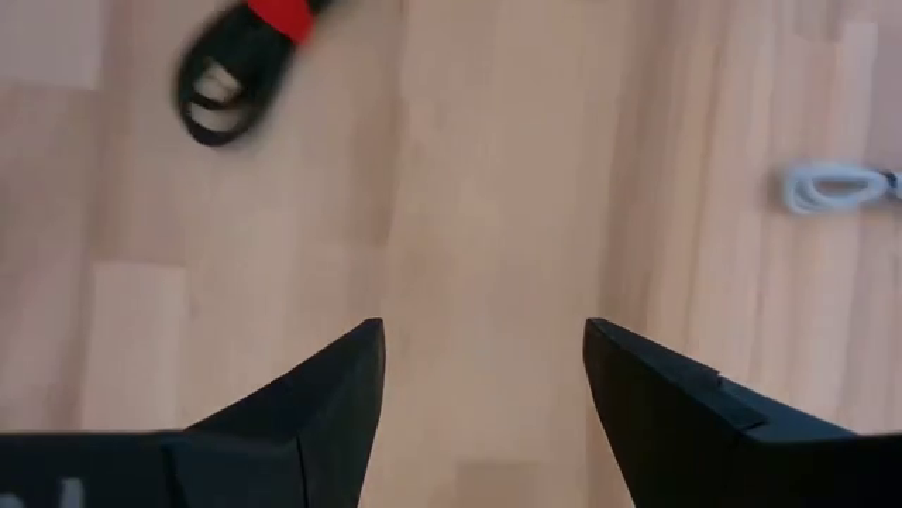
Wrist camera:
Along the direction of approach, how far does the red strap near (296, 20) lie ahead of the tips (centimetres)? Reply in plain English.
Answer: Moving straight along its axis, the tool tip reaches the level of the red strap near (296, 20) after 12.7 cm.
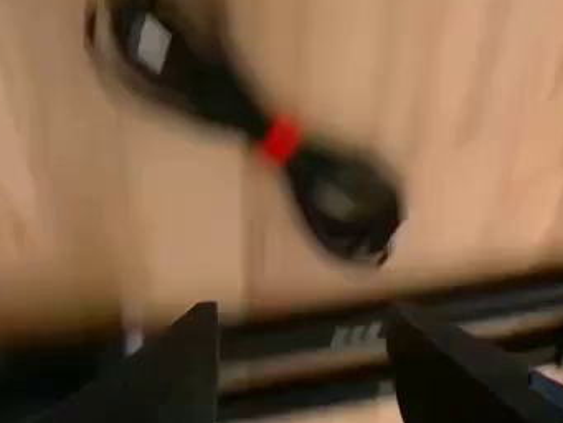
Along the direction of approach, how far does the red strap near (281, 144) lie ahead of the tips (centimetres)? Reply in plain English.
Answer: Moving straight along its axis, the tool tip reaches the level of the red strap near (281, 144) after 15.4 cm.
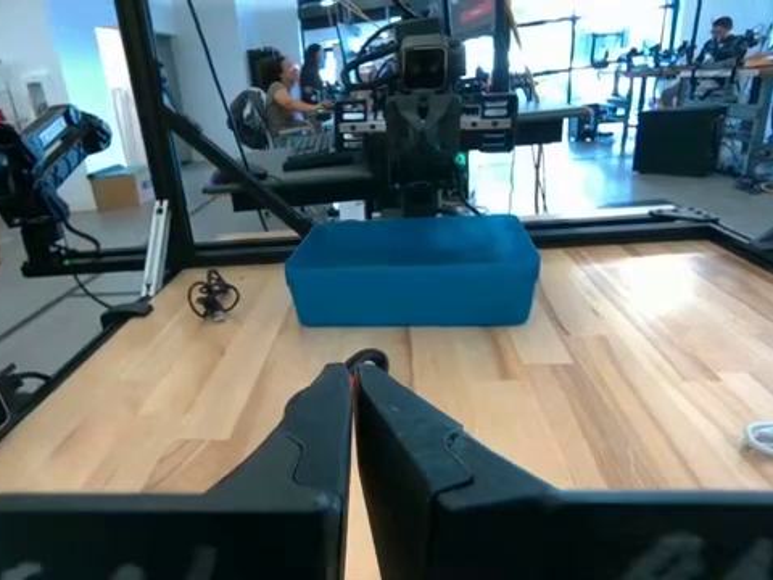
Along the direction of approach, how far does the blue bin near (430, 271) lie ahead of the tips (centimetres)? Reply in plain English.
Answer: Moving straight along its axis, the tool tip reaches the level of the blue bin near (430, 271) after 36.8 cm.
